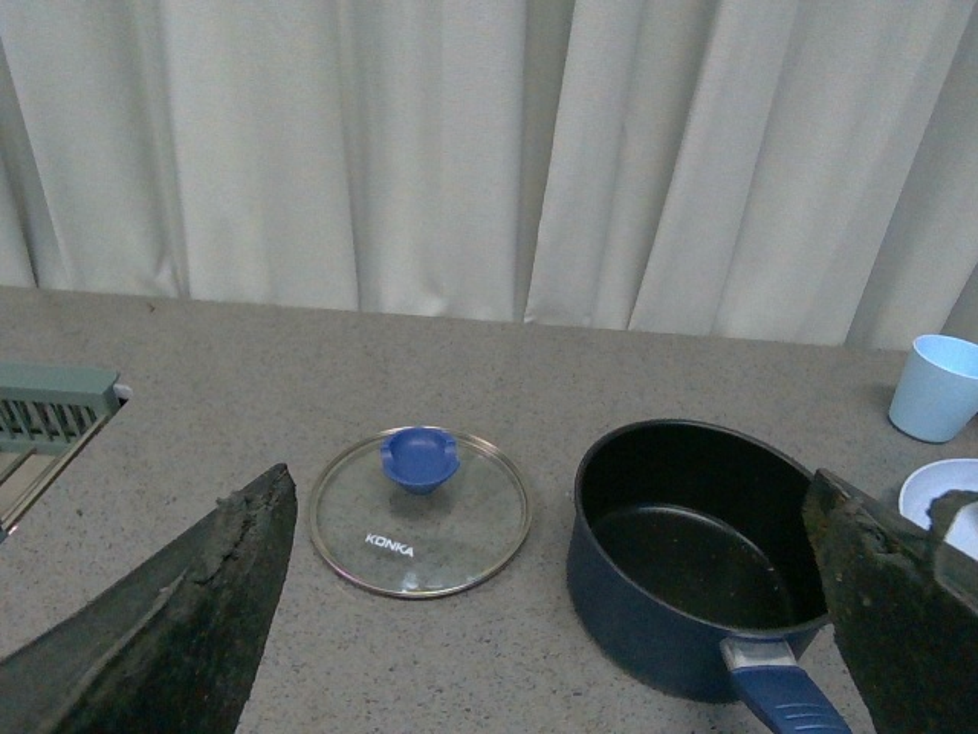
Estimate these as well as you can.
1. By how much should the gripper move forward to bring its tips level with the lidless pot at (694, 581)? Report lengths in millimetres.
roughly 219 mm
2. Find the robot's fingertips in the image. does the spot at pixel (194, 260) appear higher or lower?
higher
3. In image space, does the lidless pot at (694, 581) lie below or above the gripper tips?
below
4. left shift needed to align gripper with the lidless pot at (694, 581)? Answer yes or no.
no
